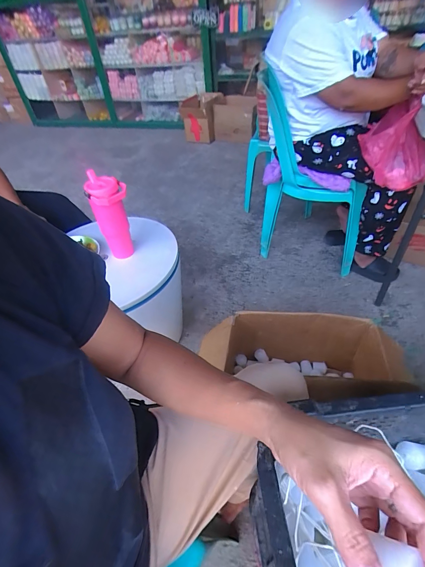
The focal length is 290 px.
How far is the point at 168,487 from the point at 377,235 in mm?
1137

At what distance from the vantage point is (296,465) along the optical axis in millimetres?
215

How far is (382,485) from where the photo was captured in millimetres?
207

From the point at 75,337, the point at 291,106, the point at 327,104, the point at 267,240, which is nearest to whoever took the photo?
the point at 75,337

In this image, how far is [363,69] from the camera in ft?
2.827

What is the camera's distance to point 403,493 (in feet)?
0.648

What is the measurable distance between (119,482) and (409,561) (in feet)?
0.675

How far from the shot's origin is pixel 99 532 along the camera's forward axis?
0.206 metres

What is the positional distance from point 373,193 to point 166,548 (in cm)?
112.0

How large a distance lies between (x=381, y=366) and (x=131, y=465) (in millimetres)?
795

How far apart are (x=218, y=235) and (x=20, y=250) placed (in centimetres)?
160.4

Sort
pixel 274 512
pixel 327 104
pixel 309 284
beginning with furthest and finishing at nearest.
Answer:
pixel 309 284, pixel 327 104, pixel 274 512

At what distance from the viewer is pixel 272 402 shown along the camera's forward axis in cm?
25.9

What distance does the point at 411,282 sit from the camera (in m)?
1.291

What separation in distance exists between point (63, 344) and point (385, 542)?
266 millimetres

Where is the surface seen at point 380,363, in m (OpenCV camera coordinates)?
(0.476, 0.227, 0.823)

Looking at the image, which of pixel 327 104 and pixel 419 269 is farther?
pixel 419 269

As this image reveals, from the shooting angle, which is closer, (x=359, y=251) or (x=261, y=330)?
(x=261, y=330)

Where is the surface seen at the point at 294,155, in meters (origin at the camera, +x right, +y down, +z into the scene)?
(0.322, -0.500, 1.137)

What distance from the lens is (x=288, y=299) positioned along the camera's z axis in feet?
4.277

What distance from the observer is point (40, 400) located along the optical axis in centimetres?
20.0

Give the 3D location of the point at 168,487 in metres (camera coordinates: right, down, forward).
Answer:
(-0.063, 0.290, 0.414)

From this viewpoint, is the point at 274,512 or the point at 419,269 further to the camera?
the point at 419,269
